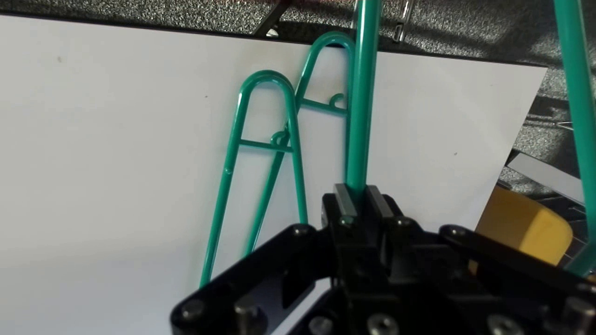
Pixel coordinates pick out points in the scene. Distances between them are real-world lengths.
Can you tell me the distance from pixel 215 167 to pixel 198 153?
0.80 inches

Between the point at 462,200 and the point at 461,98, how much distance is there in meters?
0.15

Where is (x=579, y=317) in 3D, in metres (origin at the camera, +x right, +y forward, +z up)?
(0.075, 0.083, -0.039)

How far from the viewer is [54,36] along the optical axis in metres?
0.21

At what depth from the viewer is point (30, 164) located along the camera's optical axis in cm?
23.7

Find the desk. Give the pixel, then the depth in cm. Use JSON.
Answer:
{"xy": [116, 163], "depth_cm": 25.6}

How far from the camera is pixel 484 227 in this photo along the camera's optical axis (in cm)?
61.8

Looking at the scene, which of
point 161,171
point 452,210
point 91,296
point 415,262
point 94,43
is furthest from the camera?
point 452,210

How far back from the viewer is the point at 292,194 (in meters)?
0.33

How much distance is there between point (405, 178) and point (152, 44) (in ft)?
0.94

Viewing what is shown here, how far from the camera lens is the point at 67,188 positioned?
25.3cm

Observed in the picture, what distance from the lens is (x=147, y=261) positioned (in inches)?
12.16

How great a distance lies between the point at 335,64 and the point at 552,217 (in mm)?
514

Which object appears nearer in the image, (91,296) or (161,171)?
(161,171)

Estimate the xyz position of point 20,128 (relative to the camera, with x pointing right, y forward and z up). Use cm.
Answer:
(-19.1, 22.4, 2.7)

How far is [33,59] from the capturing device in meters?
0.21

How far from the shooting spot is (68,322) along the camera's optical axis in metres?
0.31

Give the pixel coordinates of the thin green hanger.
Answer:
[364, 92]

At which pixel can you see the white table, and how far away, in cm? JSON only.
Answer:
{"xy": [116, 139], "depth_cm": 24.7}
